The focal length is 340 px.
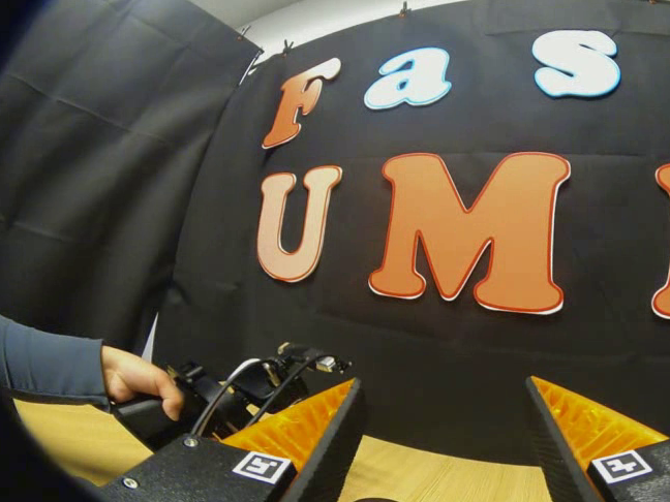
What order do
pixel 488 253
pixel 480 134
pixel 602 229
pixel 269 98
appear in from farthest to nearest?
1. pixel 269 98
2. pixel 480 134
3. pixel 488 253
4. pixel 602 229

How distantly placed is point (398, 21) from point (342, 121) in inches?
17.53

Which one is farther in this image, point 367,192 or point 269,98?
point 269,98

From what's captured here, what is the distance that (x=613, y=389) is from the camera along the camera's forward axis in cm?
32.1

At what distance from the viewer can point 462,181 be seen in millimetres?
526

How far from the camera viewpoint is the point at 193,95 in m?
0.979

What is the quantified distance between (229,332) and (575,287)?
2.854ft

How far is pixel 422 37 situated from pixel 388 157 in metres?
0.431

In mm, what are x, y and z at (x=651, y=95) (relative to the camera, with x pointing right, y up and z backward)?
(502, 312, -303)

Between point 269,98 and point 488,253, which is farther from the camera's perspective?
point 269,98

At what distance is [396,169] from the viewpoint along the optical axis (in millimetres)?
623

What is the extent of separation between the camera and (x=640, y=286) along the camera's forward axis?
0.313 metres

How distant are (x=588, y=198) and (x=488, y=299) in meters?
0.239

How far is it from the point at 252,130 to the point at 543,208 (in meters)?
0.933

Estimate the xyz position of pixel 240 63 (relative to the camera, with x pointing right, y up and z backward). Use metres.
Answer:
(-0.458, 0.822, -1.110)

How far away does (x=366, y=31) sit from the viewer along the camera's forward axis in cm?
84.1

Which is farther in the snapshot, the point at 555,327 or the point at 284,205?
the point at 284,205

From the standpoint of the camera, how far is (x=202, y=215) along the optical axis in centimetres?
100.7

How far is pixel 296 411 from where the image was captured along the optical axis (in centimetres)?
12.4

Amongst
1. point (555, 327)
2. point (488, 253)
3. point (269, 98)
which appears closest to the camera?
point (555, 327)

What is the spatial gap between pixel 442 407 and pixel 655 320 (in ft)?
1.293

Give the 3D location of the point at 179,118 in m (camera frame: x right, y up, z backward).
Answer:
(-0.572, 0.477, -0.954)

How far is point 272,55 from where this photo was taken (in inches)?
47.12
